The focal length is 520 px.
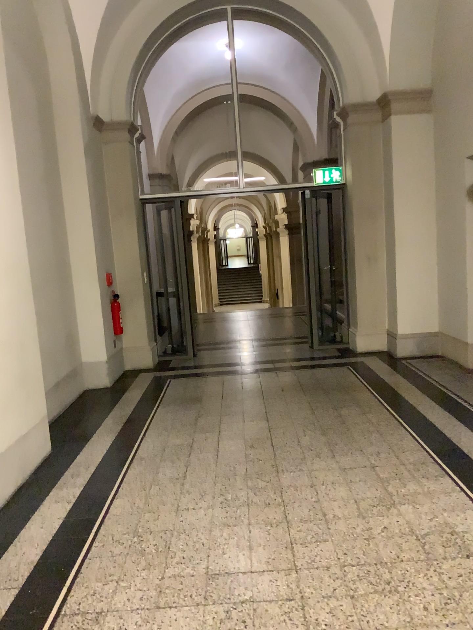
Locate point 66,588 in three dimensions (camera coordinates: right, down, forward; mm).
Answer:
(-744, 1236, 2312)

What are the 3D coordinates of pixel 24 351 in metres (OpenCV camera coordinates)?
(-1.45, 0.30, 3.60)

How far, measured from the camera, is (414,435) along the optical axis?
373 centimetres

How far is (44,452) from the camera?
3867 mm

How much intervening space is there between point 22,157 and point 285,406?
2.93m

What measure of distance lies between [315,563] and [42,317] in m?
3.29

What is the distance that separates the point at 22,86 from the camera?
3.99 m

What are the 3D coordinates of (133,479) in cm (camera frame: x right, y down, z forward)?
(-66, 110, 337)

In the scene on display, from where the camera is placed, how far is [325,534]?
8.58 ft

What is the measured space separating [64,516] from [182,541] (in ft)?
2.55

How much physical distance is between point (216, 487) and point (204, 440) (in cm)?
79

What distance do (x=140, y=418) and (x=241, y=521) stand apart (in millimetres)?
2001

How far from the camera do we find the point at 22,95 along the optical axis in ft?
13.0

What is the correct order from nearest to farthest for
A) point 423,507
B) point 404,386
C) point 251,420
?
point 423,507 → point 251,420 → point 404,386

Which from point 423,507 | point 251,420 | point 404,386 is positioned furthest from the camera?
point 404,386

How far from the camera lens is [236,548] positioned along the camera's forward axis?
2543mm

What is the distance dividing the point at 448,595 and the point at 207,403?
9.83 ft

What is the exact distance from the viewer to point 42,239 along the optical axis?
4906mm

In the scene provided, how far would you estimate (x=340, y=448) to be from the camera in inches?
144

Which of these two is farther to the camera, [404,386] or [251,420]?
[404,386]

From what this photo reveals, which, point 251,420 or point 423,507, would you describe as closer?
point 423,507

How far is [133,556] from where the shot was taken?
8.30 ft
